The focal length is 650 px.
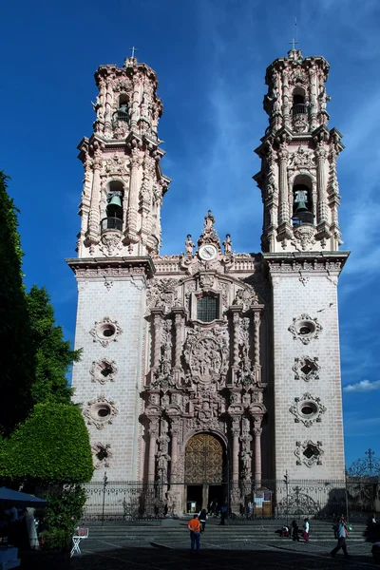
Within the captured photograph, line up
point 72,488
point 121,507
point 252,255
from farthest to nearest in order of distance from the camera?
1. point 252,255
2. point 121,507
3. point 72,488

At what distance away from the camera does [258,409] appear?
28938 mm

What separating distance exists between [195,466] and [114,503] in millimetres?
3996

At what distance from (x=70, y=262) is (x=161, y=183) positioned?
29.8ft

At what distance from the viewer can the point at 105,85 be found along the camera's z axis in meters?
37.2

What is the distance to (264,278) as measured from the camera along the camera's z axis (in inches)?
1270

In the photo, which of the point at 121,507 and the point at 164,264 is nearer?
the point at 121,507

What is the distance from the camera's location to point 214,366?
30.6 metres

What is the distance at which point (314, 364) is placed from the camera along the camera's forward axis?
28969 millimetres

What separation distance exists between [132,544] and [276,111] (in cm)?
2372

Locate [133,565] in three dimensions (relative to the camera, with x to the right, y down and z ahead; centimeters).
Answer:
(-141, 698, 1608)

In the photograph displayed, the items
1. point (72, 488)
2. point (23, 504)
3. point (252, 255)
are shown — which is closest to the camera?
point (23, 504)

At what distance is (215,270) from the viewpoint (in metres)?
32.4

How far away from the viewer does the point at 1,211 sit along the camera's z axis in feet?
51.2

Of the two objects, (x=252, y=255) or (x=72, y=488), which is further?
(x=252, y=255)

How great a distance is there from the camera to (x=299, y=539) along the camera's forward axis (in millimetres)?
22406

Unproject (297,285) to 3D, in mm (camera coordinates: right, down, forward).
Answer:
(5119, 23, 30703)

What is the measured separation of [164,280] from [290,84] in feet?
43.9

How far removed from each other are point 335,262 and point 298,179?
228 inches

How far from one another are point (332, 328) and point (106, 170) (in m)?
14.6

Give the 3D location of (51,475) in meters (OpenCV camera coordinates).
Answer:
(-5.02, 6.92, 23.50)

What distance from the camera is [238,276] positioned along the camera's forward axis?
3259cm

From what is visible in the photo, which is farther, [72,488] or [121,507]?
[121,507]
